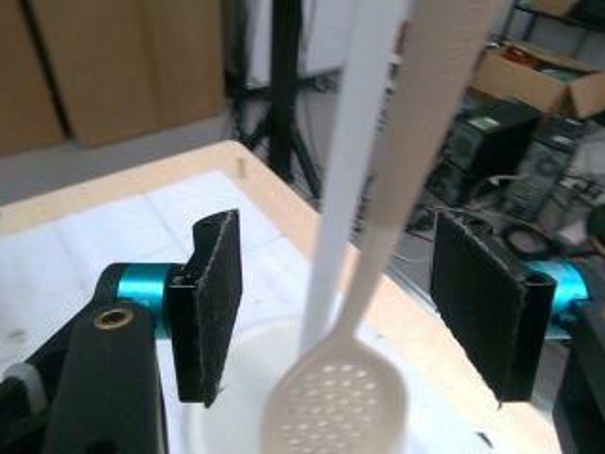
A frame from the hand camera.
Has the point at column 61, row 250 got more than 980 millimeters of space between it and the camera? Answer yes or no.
No
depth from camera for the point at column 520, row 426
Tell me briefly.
Close to 411 millimeters.
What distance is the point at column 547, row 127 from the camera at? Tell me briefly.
Close to 1582 millimeters.
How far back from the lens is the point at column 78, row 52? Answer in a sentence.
That's 1578 millimeters.
